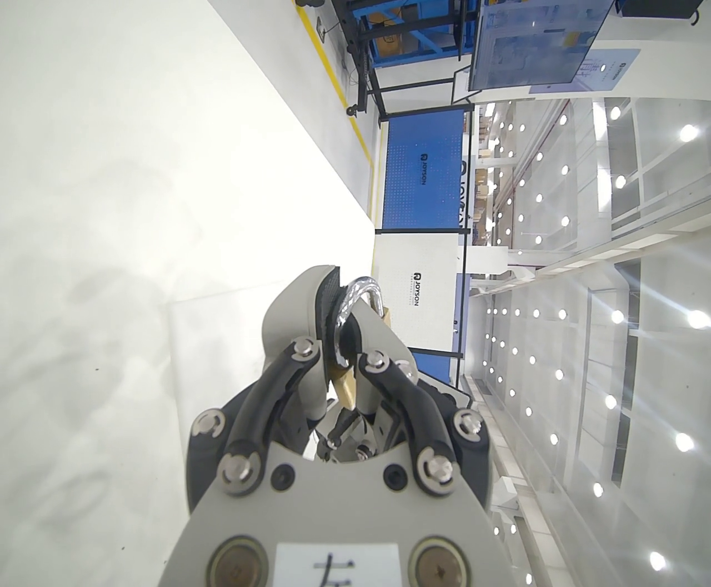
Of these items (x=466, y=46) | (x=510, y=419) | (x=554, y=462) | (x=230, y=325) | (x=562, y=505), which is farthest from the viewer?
(x=510, y=419)

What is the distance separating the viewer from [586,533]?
3497 mm

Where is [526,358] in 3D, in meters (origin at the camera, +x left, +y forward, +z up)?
(-4.107, 5.900, -1.475)

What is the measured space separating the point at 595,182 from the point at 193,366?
19.228 ft

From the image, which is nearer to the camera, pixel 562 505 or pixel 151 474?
pixel 151 474

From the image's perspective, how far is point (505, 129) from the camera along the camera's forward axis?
5.65 m

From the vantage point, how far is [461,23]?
1581 millimetres

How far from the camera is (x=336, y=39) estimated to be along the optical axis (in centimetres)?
192.1

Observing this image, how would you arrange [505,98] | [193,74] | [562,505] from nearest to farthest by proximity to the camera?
[193,74], [505,98], [562,505]

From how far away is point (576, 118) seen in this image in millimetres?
4347

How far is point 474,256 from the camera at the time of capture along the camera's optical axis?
16.490ft

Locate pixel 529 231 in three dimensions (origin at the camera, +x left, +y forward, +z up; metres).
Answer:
(-3.924, 5.532, 1.328)

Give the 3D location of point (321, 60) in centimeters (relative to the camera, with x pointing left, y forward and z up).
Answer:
(16.6, 173.6, 158.8)

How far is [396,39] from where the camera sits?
7.434ft

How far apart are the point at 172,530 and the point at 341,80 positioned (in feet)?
8.84

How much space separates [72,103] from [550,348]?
666.7 centimetres

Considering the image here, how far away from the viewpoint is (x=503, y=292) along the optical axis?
638.6 centimetres

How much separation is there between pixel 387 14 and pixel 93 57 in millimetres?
2848

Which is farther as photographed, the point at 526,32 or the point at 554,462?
the point at 554,462

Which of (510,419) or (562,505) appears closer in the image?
(562,505)

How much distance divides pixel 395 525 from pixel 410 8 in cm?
313.7

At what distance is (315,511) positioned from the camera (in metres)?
0.06

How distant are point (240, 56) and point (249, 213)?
0.453ft
